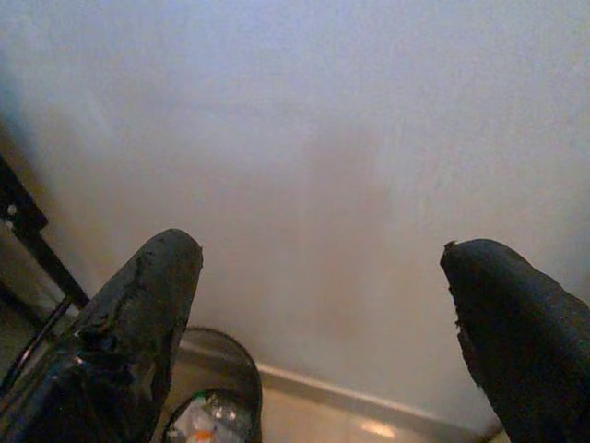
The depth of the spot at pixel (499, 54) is 25.7 cm.
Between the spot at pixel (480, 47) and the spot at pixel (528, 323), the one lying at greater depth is the spot at pixel (480, 47).
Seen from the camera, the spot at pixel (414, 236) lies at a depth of 40.0 cm.
